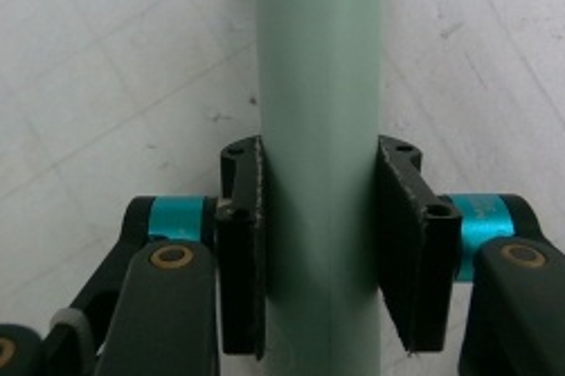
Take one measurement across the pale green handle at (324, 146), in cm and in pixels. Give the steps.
Physical span ~ 1.9 cm
Endpoints: (264, 146), (377, 146)
Span in the image = 377 - 264 = 113 px
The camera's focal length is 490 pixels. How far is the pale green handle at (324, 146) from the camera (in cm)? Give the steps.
Depth = focal length * physical span / span in the image = 490 * 1.9 / 113 = 8.2 cm
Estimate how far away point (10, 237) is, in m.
0.114
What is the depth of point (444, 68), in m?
0.112
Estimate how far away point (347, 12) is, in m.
0.081
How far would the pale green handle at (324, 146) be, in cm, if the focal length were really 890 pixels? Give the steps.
Depth = focal length * physical span / span in the image = 890 * 1.9 / 113 = 15.0 cm
